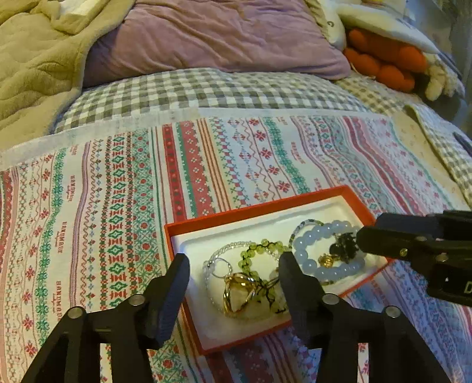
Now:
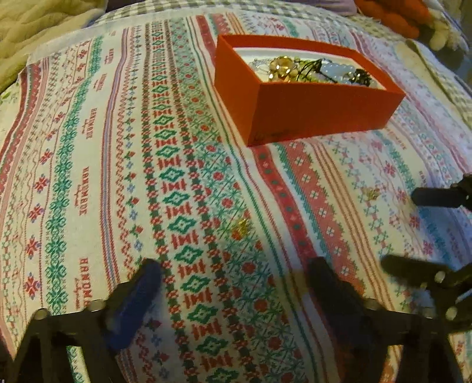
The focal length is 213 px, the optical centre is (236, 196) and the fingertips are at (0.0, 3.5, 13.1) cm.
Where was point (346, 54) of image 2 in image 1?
[335, 194]
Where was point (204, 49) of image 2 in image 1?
[168, 188]
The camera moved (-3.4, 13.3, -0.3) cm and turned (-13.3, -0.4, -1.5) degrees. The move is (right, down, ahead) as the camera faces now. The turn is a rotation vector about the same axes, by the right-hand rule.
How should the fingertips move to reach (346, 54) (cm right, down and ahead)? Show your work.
In image 1: (335, 194)
Lens distortion: too large to triangulate
Depth ≈ 20.0 cm
Right of the camera ≈ 14.1 cm
Down from the camera ≈ -18.1 cm
From the fingertips = (right, down, depth) - fingertips = (14.1, -18.1, 20.0) - (0.0, 3.5, 13.1) = (14.1, -21.6, 6.9) cm
Between the fingers? no
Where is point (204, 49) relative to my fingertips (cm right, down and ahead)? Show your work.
In image 1: (168, 188)
Lens distortion: too large to triangulate
Depth ≈ 22.8 cm
Right of the camera ≈ -4.1 cm
Down from the camera ≈ -19.3 cm
From the fingertips = (right, down, depth) - fingertips = (-4.1, -19.3, 22.8) - (0.0, 3.5, 13.1) = (-4.1, -22.8, 9.7) cm
Between the fingers? no
